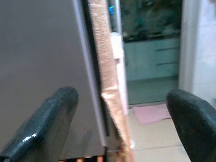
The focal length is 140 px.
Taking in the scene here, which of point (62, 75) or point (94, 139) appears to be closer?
point (62, 75)

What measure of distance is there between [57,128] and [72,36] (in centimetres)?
19.9

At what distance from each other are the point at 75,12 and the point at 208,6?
1.354m

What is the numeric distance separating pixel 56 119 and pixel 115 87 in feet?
0.760

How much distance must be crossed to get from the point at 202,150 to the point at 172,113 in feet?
0.101

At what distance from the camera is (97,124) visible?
30.9 cm

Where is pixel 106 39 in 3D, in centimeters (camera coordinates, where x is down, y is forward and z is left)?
(-7.6, 26.0, 0.2)

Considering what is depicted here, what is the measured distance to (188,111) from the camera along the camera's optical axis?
0.073 metres

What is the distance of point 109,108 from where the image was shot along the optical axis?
28.0cm

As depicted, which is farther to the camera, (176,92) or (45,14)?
(45,14)

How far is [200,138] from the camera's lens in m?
0.065

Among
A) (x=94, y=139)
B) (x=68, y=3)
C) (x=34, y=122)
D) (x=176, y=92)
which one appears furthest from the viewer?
(x=94, y=139)

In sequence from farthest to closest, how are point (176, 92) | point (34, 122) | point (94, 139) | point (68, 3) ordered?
point (94, 139), point (68, 3), point (176, 92), point (34, 122)

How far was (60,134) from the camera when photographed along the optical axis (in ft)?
0.240

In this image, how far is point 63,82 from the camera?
0.889ft

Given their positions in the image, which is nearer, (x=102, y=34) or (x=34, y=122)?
(x=34, y=122)

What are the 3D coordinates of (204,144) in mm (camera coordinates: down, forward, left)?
(28, 62, -42)

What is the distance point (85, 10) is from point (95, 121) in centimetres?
21.3

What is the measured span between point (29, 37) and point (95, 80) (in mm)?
134

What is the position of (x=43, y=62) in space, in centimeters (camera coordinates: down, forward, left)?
(-3.3, 25.6, 11.5)

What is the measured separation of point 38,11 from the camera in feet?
0.735

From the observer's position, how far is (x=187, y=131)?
0.243ft

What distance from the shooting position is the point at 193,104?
0.235 feet
